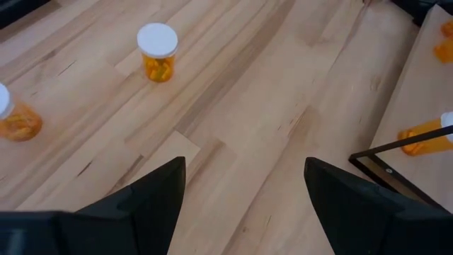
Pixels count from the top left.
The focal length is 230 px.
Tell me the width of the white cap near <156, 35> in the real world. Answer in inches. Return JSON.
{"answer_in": 1.8}
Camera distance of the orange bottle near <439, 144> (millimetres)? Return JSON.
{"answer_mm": 288}
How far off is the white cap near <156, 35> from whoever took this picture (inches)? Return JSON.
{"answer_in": 10.4}
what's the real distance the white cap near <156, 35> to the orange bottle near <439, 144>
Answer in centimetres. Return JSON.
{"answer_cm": 37.6}
